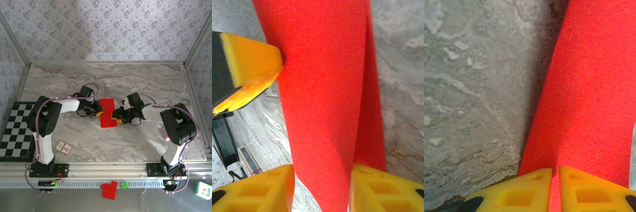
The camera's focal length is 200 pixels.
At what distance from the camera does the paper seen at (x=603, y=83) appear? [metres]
0.087 m
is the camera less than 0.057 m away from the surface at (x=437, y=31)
yes
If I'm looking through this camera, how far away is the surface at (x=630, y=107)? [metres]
0.115 m
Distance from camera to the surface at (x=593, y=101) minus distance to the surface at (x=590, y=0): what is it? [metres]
0.026 m
